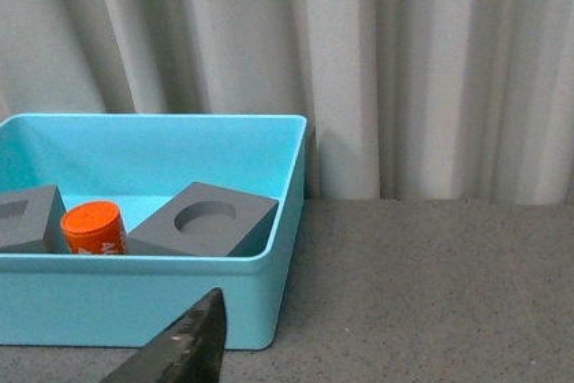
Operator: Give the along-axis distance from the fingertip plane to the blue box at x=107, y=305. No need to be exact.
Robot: About 22 centimetres.
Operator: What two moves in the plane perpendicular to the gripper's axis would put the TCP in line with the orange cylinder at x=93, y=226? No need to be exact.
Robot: Left by 23 centimetres / down by 18 centimetres.
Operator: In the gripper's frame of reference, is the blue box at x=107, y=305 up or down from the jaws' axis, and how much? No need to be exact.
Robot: Down by 21 centimetres.
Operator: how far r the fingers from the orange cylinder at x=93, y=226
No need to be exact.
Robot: About 40 centimetres.
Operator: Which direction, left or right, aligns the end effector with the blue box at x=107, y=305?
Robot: Left.
